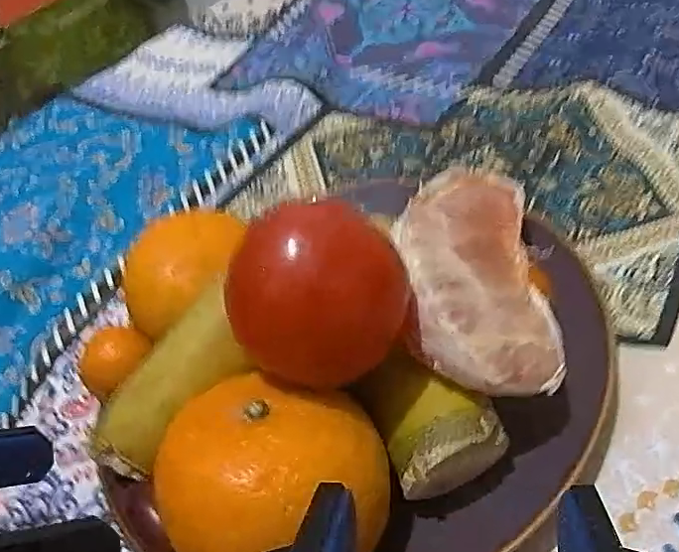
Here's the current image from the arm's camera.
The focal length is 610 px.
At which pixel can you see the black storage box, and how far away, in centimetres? I'd need a view that shows the black storage box, and this one doesn't.
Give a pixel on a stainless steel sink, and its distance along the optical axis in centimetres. This photo doesn't show any stainless steel sink.
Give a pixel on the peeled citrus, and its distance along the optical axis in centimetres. (485, 292), 17 centimeters
